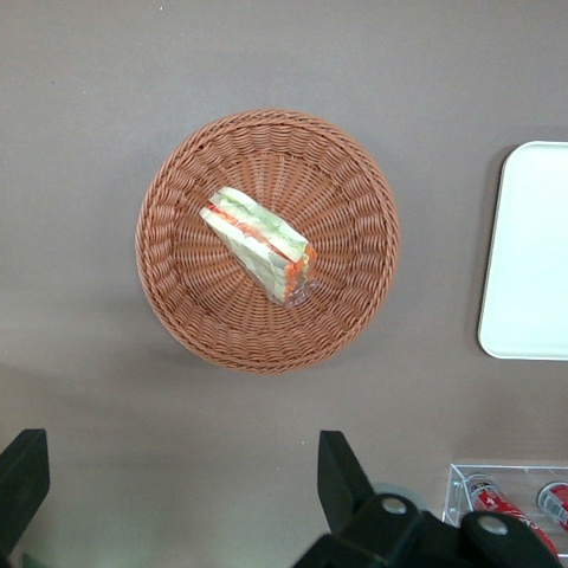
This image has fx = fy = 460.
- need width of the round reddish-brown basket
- 289 millimeters
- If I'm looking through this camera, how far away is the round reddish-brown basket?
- 534 millimeters
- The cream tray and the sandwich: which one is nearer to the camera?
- the sandwich
